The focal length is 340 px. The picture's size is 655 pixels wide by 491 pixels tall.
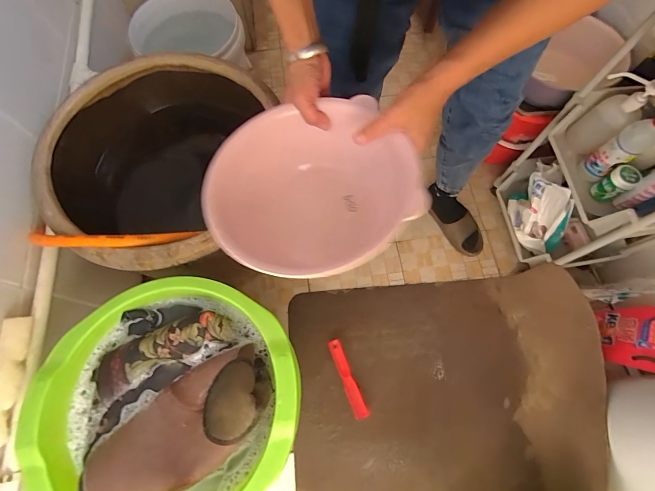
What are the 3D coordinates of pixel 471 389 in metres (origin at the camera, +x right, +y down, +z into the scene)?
(0.383, 0.381, 0.900)

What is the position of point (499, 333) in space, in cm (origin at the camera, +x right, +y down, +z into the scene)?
(47.5, 24.3, 93.2)

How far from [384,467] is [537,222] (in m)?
0.748

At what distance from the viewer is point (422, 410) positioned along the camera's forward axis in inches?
35.46

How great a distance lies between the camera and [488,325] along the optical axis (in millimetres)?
943

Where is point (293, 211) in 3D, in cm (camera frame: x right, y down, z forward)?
(-4.9, -4.9, 48.5)

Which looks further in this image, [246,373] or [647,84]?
[647,84]

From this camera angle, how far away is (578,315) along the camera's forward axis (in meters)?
0.781

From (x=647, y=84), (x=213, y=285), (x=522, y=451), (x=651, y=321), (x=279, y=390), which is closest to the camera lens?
(x=279, y=390)

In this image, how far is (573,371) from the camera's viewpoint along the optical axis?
2.575 ft

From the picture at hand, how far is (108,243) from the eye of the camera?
1.799 feet

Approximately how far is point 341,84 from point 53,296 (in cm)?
65.0

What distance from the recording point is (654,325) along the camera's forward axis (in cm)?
72.3

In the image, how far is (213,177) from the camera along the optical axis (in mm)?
433

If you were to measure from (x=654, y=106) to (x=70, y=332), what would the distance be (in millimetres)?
1093

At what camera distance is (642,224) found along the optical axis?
1.934ft

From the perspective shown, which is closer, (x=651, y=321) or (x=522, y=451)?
(x=651, y=321)

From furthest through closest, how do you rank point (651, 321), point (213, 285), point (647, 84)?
point (651, 321)
point (647, 84)
point (213, 285)

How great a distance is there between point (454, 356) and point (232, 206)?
770 millimetres

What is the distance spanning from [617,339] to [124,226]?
3.787 ft

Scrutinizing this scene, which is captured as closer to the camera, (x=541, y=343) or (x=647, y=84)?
(x=647, y=84)

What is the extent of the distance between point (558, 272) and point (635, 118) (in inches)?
14.22

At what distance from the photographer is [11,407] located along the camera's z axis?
1.743ft
